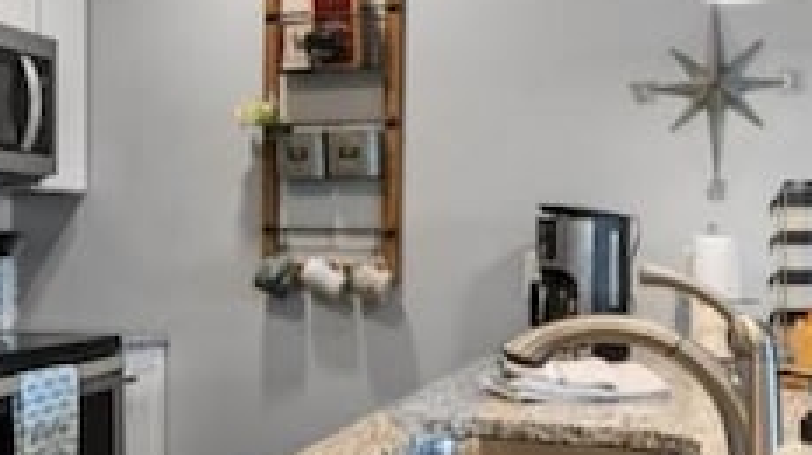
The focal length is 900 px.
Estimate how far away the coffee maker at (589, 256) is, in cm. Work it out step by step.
Opposite edges: (556, 203), (556, 321)
Real size ≈ 26.7 cm
Size in pixels = 321 - 203 = 118 px
Distance = focal length * real size / size in pixels = 900 * 26.7 / 118 = 203.6 cm
